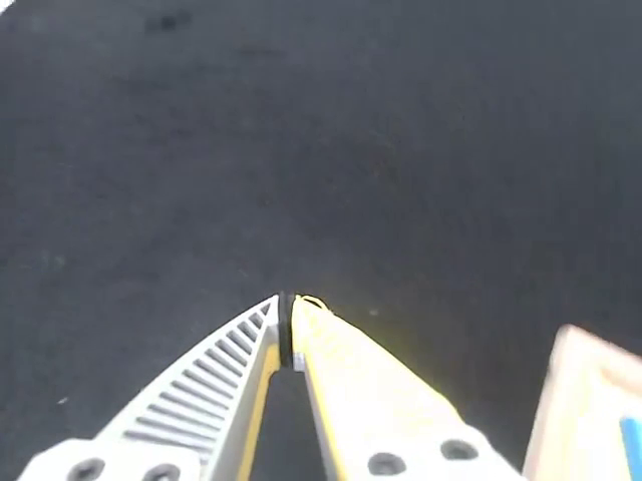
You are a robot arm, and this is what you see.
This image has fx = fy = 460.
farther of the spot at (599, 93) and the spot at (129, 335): The spot at (599, 93).
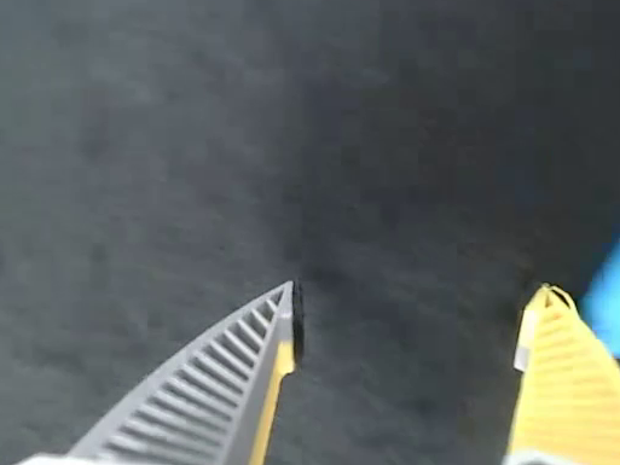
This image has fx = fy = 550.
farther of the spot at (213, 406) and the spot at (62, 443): The spot at (62, 443).
